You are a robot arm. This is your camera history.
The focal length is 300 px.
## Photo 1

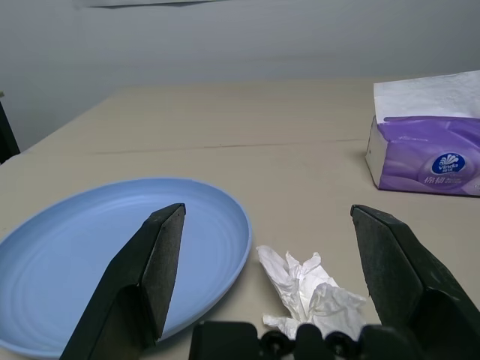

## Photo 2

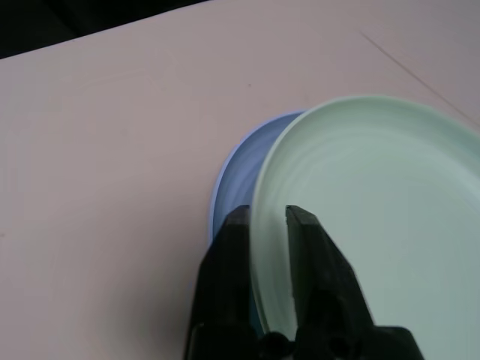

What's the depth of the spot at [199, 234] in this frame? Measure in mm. around 170 millimeters
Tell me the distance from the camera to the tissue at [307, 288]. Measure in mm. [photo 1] around 183 millimeters
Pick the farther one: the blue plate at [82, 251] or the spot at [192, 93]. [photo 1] the spot at [192, 93]
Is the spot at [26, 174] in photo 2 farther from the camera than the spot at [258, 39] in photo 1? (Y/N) N
